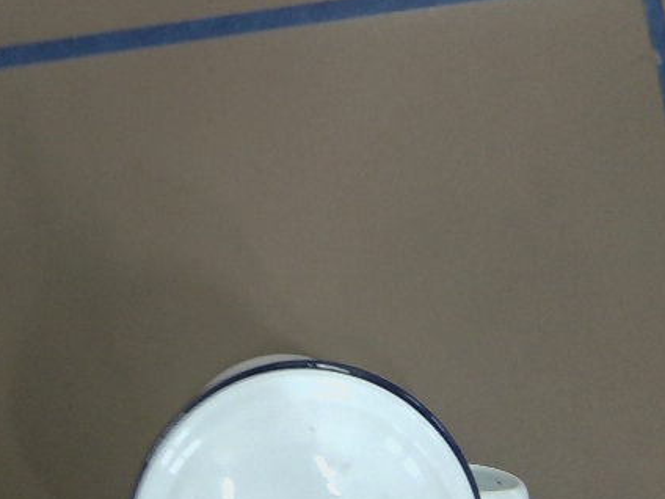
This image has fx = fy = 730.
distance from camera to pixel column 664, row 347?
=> ~35.1 cm
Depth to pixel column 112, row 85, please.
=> ~32.3 cm
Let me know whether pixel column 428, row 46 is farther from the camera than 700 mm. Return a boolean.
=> false
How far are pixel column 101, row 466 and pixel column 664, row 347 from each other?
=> ~26.0 cm
